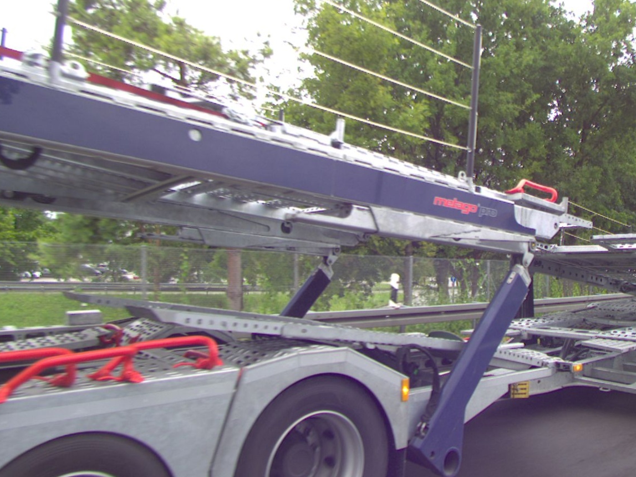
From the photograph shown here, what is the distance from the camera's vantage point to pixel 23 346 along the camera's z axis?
3.89 meters

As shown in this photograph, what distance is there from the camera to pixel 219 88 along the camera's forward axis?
245 centimetres

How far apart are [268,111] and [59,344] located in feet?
7.71

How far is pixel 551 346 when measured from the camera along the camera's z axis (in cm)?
763

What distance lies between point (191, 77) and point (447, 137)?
157cm

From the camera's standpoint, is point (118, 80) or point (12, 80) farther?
point (118, 80)

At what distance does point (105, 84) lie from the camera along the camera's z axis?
222 centimetres

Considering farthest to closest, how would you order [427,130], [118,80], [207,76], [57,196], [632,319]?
[632,319] > [57,196] > [427,130] > [207,76] > [118,80]

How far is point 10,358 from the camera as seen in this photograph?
370 centimetres

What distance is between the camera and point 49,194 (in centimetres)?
428

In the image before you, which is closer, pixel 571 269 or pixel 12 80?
pixel 12 80

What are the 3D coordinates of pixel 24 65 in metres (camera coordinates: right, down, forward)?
(-1.00, -0.57, 2.08)

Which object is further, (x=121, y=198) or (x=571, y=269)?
(x=571, y=269)

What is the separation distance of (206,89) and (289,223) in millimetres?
3065

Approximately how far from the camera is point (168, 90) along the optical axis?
238 cm

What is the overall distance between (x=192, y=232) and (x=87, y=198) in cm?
88

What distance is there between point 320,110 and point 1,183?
2.59 meters

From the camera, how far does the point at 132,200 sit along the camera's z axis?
470 centimetres

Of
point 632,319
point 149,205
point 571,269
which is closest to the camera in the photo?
point 149,205

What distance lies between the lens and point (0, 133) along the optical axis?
2.17 meters

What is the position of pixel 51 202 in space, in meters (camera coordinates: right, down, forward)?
(-1.93, -0.25, 4.33)

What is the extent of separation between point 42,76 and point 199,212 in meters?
2.89

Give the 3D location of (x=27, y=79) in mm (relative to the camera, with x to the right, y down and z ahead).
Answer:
(-998, -531, 2083)
